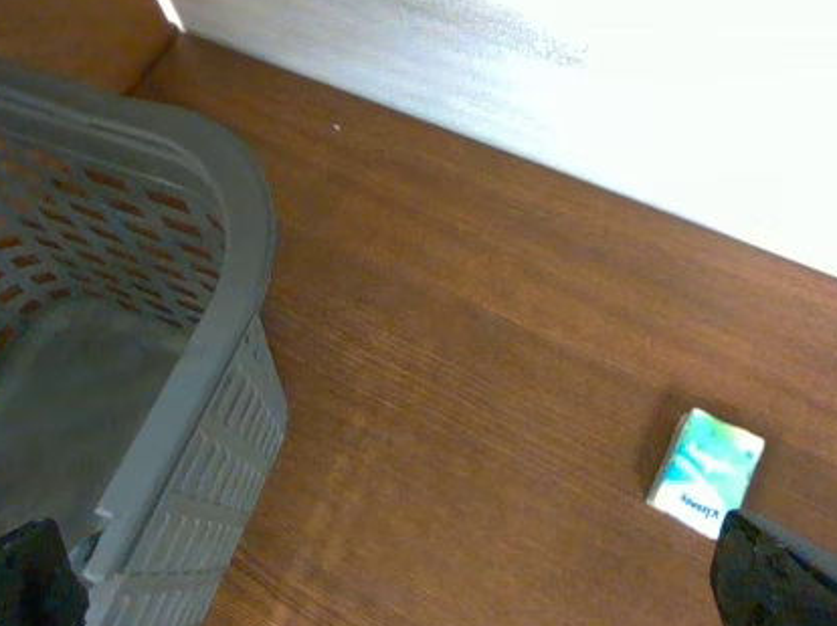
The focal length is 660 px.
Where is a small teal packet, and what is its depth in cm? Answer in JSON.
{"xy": [714, 451], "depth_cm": 45.9}
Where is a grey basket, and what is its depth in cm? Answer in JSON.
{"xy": [11, 221], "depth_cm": 43.1}
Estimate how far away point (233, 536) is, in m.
0.447
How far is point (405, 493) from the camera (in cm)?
48.9
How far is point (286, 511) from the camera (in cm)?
48.9
